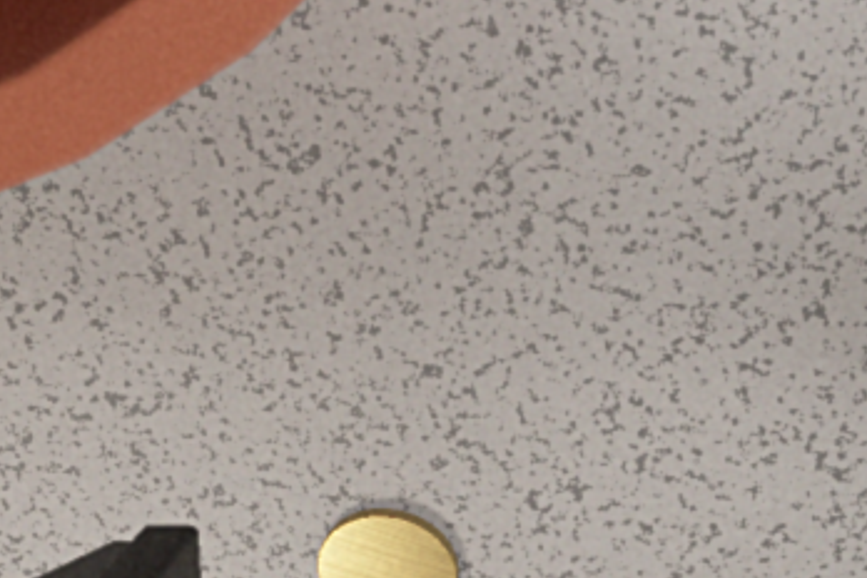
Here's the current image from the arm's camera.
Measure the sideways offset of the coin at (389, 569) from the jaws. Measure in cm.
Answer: 3.2 centimeters left.
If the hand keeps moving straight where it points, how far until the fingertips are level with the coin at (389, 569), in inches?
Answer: About 2.1 inches, forward only.
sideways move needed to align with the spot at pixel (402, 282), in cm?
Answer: Roughly 2.8 centimeters left.
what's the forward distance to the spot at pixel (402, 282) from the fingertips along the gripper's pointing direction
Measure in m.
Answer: Close to 0.045 meters.
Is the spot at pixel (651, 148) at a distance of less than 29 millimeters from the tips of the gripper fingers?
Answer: Nope.
